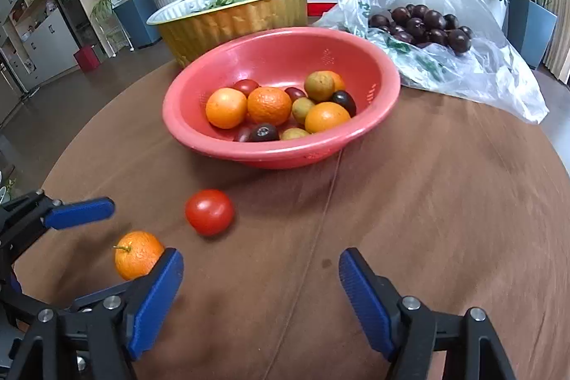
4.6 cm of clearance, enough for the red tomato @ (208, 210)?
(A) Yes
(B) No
(A)
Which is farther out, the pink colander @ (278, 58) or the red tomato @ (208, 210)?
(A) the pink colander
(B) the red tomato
(A)
